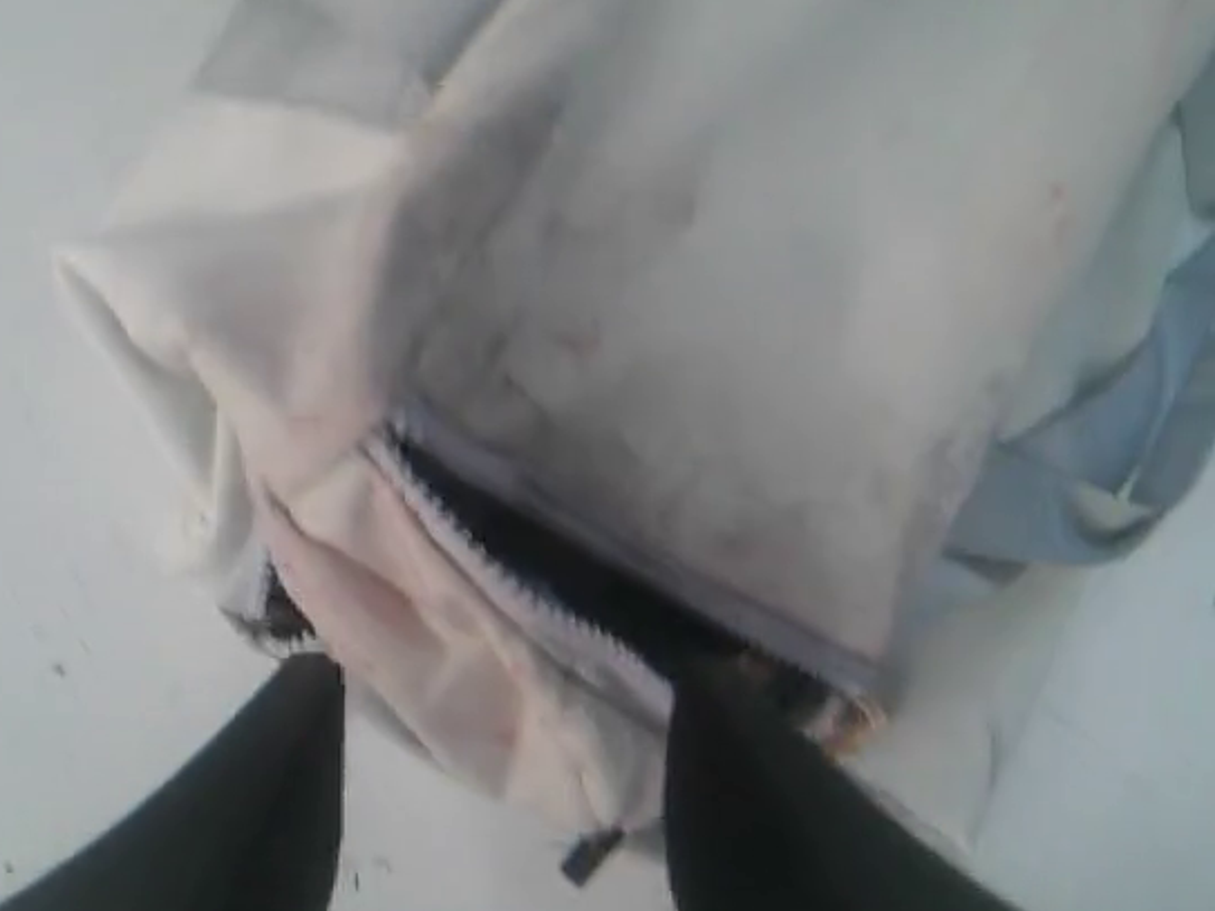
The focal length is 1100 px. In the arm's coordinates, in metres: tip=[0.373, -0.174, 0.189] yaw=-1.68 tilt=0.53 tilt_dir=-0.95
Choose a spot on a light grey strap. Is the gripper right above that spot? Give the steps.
Light grey strap: pixel (1077, 489)
Spot straight below the gripper: (224, 545)
Error right in the picture ≈ 0.285 m
Error up in the picture ≈ 0.009 m
Picture right, in the arm's axes = (cos(yaw), sin(yaw)) = (cos(-1.68), sin(-1.68)) = (-0.109, -0.994)
Picture up, in the arm's axes = (-sin(yaw), cos(yaw)) = (0.994, -0.109)
Move = error right × picture right + error up × picture up = 0.285 × (-0.109, -0.994) + 0.009 × (0.994, -0.109) = (-0.022, -0.284) m
New position = tip + move = (0.373, -0.174) + (-0.022, -0.284) = (0.351, -0.458) m
Distance to move = √((-0.022)² + (-0.284)²) = 0.285 m
Lined up (within 0.02 m)? 0.285 ≥ 0.02, so no
